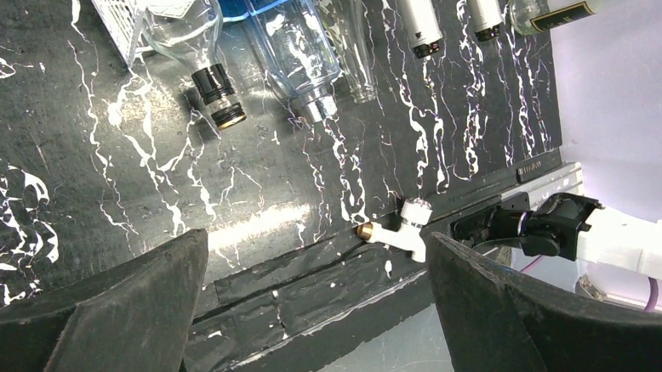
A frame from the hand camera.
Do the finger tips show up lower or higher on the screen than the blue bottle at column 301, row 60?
Lower.

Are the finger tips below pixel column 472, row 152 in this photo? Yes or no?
Yes.

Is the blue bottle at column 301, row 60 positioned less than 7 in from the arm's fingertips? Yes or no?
No.

